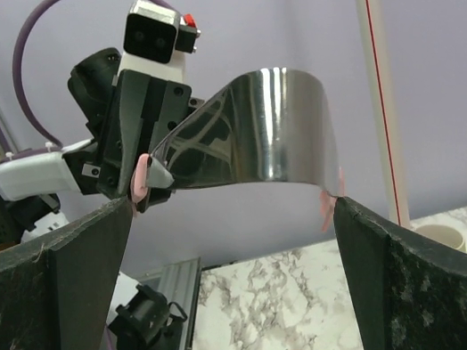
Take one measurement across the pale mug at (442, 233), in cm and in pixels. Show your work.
True size ≈ 7.0 cm
Endpoints: (423, 225), (464, 243)
Size in the image = √((464 − 423)² + (243 − 225)²) = 45 px
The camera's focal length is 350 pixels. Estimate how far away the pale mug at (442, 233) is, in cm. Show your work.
Distance = focal length × true size / size in the image = 350 × 7.0 / 45 = 54.4 cm
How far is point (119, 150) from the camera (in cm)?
26.2
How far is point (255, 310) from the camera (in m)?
0.670
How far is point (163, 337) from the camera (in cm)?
59.2
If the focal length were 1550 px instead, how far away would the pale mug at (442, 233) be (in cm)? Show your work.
Distance = focal length × true size / size in the image = 1550 × 7.0 / 45 = 241.1 cm
